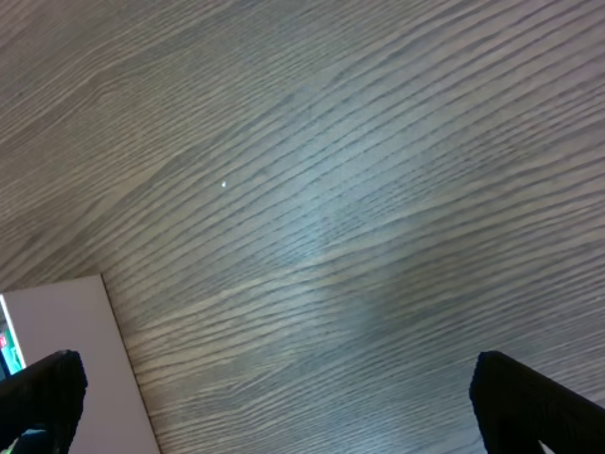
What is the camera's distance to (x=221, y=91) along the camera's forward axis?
329mm

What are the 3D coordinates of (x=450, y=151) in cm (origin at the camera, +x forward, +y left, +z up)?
(30.1, -10.6, 5.4)

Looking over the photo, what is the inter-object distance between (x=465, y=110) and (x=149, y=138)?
0.823 ft

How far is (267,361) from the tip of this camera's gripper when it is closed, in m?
0.244

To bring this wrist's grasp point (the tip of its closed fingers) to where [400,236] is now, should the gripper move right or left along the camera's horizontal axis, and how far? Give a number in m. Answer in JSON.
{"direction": "right", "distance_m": 0.079}

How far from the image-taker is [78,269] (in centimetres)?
35.5

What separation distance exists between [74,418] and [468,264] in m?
0.272

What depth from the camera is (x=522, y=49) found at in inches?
11.52

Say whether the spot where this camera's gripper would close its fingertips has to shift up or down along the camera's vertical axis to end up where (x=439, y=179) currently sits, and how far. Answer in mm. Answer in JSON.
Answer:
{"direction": "up", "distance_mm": 69}

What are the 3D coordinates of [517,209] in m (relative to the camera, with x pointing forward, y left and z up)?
(0.295, -0.149, 0.012)

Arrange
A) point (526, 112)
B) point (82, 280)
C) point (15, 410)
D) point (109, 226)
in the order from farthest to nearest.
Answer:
point (109, 226) > point (82, 280) > point (526, 112) > point (15, 410)

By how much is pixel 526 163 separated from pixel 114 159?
32.5 centimetres

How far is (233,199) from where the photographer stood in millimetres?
329

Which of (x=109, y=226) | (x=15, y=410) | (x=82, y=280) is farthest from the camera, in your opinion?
(x=109, y=226)

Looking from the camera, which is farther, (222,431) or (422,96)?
(222,431)

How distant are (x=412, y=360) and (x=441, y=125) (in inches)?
6.80

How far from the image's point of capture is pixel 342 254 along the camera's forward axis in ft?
1.035

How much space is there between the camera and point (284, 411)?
32.5 centimetres

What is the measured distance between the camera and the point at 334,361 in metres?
0.318

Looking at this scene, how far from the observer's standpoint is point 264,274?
32.6 cm

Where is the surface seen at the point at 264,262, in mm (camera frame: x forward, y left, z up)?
(326, 31, -29)

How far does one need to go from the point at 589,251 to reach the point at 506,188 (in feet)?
0.221

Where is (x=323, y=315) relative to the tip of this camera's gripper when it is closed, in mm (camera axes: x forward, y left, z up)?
(224, -23, -34)

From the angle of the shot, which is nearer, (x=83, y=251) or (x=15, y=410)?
(x=15, y=410)

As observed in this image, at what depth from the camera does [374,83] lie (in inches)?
12.17

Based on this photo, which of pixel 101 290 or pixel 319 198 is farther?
pixel 101 290

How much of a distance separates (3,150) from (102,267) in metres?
0.155
